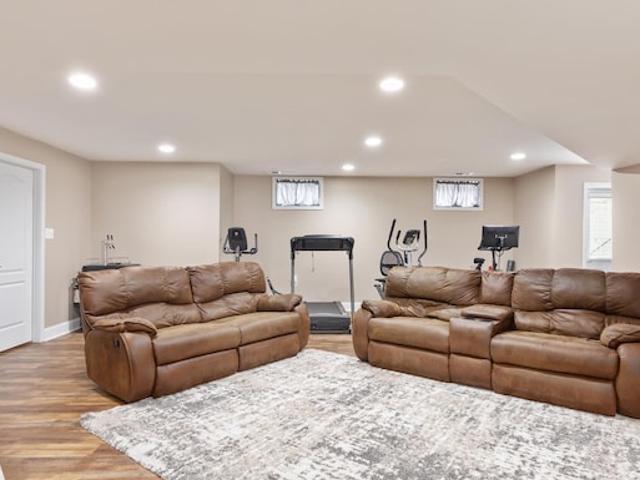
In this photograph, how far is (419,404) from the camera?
122 inches

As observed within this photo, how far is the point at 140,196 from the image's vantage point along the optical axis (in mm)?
6350

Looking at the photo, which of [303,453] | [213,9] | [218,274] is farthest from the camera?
[218,274]

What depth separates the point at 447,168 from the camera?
6.81 metres

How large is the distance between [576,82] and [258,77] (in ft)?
7.24

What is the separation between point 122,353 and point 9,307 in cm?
262

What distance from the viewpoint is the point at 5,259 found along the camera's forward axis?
4.62m

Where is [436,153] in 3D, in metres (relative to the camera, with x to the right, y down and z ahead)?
(1.62, -1.21, 5.70)

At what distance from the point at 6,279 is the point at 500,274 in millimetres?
5439

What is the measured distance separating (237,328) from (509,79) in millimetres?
2998

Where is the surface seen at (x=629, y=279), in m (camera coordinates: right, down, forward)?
(2.60, 0.33, 3.42)

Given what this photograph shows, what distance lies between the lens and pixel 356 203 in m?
7.64

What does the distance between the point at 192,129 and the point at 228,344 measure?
2.40 metres

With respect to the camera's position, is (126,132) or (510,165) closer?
(126,132)

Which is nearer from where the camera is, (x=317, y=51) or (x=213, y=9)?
(x=213, y=9)

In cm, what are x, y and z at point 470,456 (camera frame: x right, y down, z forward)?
(86, 124, 233)

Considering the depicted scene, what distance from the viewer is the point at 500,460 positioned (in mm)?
2291

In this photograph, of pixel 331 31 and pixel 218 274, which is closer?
pixel 331 31

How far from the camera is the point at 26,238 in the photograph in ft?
16.2

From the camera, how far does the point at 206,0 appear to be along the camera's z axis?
6.28 feet

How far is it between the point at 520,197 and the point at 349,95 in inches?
207

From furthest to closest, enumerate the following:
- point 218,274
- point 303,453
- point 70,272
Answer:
point 70,272 > point 218,274 > point 303,453

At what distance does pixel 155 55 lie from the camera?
97.5 inches
